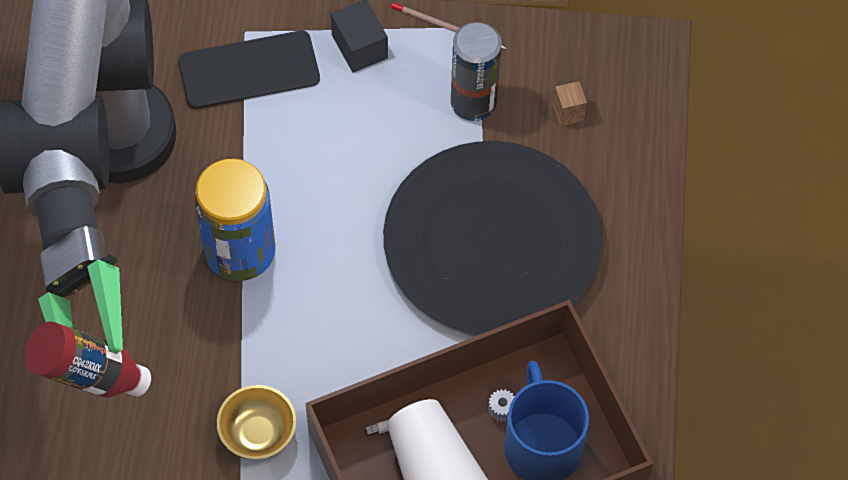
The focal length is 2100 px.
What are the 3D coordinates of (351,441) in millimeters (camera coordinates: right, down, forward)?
(-76, 213, 2219)

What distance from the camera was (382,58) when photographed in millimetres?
2431

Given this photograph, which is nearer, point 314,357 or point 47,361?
point 47,361

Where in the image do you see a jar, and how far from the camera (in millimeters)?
(235, 219), 2178 millimeters

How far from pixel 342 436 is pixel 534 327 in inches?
9.19

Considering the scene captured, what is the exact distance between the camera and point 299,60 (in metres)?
2.425

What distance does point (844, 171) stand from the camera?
3.412 m

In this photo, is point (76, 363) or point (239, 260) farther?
point (239, 260)

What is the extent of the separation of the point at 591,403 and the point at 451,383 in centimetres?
15.1

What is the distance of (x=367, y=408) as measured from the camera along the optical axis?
87.88 inches

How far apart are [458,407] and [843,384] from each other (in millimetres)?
1176

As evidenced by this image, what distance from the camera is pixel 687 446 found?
3193 millimetres

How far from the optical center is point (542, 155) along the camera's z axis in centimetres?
236.4

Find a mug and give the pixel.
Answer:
(545, 429)

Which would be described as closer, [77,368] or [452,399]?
[77,368]

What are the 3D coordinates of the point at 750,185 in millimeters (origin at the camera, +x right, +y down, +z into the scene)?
(527, -88, 3399)

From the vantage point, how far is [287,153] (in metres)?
2.379

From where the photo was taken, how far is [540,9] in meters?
2.473

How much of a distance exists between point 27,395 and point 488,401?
492 millimetres
